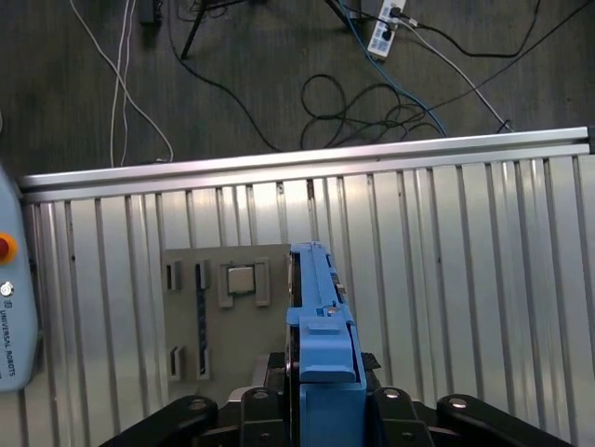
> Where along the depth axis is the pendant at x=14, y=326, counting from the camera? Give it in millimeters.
438 mm
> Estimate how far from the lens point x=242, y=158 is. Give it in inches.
19 in
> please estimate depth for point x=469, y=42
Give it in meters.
1.36 m
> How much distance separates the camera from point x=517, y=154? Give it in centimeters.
49 cm
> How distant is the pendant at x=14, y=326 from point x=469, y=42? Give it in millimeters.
1574 mm
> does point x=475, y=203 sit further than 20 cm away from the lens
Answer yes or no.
yes
